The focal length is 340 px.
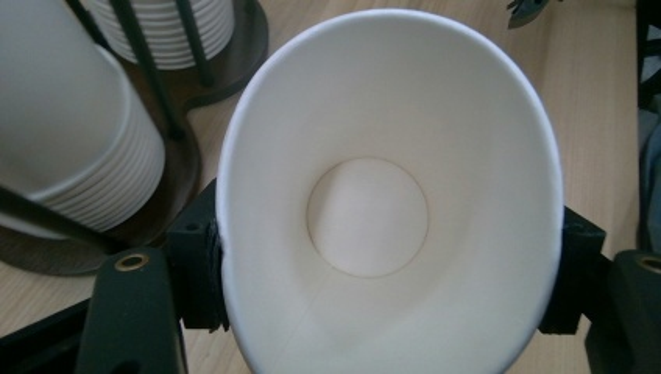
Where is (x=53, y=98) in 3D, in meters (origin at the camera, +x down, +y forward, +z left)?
(-0.025, 0.097, 0.080)

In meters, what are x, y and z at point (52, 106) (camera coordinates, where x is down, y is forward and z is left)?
(-0.023, 0.098, 0.081)

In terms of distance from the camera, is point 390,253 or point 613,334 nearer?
point 613,334

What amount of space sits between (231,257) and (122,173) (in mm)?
94

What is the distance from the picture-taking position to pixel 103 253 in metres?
0.151

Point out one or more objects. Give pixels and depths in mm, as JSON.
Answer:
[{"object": "cup", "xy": [390, 203], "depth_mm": 125}]

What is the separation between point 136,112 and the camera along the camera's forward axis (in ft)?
0.448

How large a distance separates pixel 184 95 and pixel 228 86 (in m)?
0.025

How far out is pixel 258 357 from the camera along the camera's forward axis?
2.62 inches

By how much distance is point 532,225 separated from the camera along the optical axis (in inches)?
2.82

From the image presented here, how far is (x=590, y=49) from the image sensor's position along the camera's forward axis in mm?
283

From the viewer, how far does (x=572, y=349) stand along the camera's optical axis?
18.5 cm

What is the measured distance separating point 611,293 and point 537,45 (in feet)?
0.911

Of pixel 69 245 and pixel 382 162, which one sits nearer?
pixel 382 162

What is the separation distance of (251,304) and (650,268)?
0.075 metres

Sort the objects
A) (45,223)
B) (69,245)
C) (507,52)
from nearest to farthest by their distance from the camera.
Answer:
(45,223) → (69,245) → (507,52)

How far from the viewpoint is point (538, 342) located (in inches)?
7.22

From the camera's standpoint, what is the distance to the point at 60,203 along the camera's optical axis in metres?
0.121
